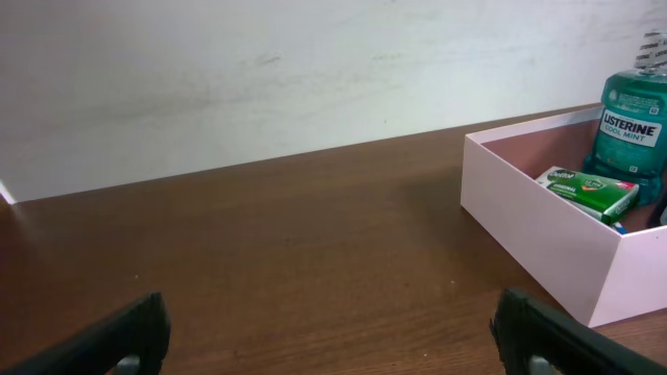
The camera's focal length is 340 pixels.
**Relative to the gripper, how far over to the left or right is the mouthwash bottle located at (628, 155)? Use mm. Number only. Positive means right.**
315

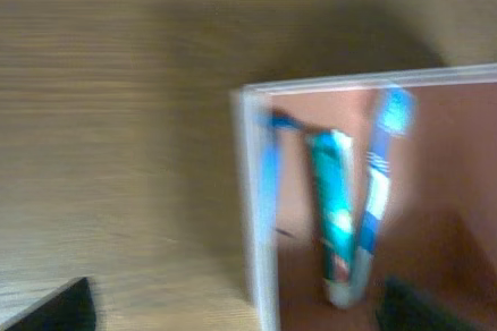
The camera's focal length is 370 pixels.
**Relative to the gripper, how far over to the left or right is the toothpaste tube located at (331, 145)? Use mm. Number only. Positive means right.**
76

